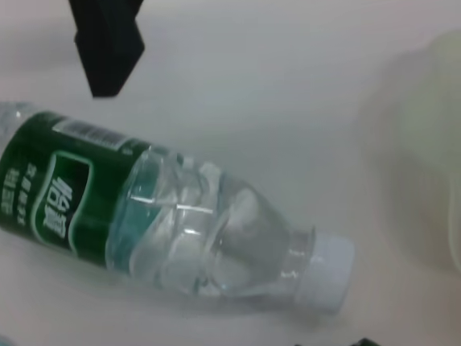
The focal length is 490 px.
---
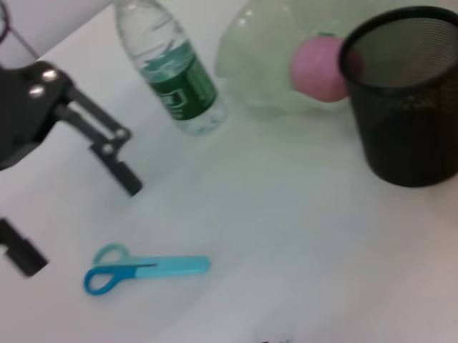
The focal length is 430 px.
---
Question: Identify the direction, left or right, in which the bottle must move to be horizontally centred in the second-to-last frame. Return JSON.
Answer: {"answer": "right"}

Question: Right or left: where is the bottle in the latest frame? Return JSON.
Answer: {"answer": "left"}

